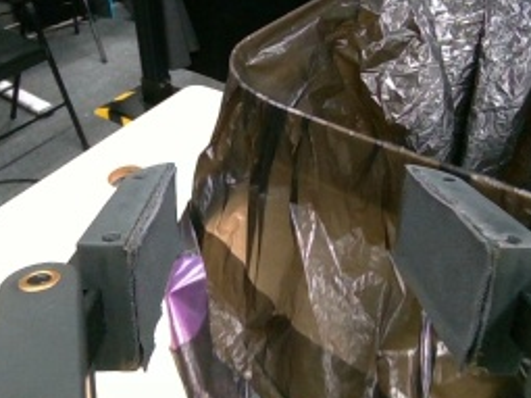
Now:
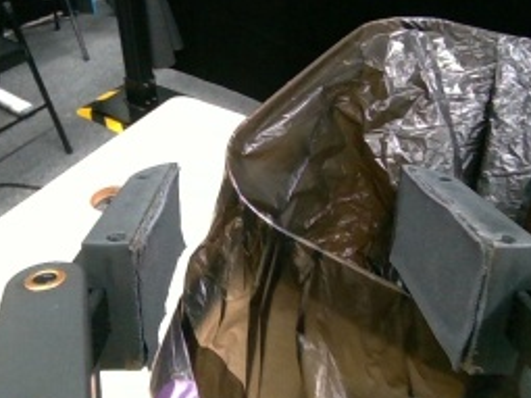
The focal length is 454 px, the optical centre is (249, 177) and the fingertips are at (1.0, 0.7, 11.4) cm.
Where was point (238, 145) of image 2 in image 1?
[241, 54]
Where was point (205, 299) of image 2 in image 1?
[211, 190]
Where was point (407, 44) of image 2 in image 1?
out of view
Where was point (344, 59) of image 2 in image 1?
[342, 2]
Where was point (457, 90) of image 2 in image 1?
[448, 35]
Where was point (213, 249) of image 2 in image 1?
[219, 143]
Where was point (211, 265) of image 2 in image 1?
[217, 159]
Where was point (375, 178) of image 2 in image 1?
[373, 116]
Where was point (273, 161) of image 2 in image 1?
[275, 77]
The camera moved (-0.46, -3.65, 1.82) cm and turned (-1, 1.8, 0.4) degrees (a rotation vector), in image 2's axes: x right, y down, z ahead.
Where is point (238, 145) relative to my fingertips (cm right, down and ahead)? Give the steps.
Same point in image 1: (241, 54)
Lens distortion: small
Without the rotation = (241, 54) rotated by (1, -1.8, -0.4) degrees = (226, 45)
Parallax in y = 45 - 145 = -100 px
Pixels from centre = 45 - 177 = -132 px
Depth = (focal length · move down - pixels from centre · move ahead) / parallax = (454 · (-3.65) - (-132) · 1.82) / (-100) = (-1657.1 - (-240.24)) / (-100) = -1416.86 / (-100) = 14.2 cm
Right of the camera = (x - centre x) · depth / focal length = (238 - 249) · 14.2 / 454 = -0.3 cm
Down from the camera = (y - centre y) · depth / focal length = (145 - 177) · 14.2 / 454 = -1.0 cm
From the fingertips = (right, down, depth) - fingertips = (-0.3, -1.0, 14.2) - (1.0, 0.7, 11.4) = (-1.3, -1.7, 2.8) cm
Would closing now pinch that exact spot? no
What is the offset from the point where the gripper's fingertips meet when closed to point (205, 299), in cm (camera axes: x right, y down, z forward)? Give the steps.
Same point in image 1: (211, 190)
Lens distortion: small
Without the rotation = (211, 190) rotated by (1, -1.8, -0.4) degrees = (197, 182)
Parallax in y = 182 - 299 = -117 px
Pixels from centre = 182 - 177 = 5 px
Depth = (focal length · move down - pixels from centre · move ahead) / parallax = (454 · (-3.65) - 5 · 1.82) / (-117) = (-1657.1 - 9.1) / (-117) = -1666.2 / (-117) = 14.2 cm
Right of the camera = (x - centre x) · depth / focal length = (205 - 249) · 14.2 / 454 = -1.4 cm
Down from the camera = (y - centre y) · depth / focal length = (299 - 177) · 14.2 / 454 = 3.8 cm
From the fingertips = (right, down, depth) - fingertips = (-1.4, 3.8, 14.2) - (1.0, 0.7, 11.4) = (-2.4, 3.1, 2.8) cm
Would closing now pinch that exact spot? no
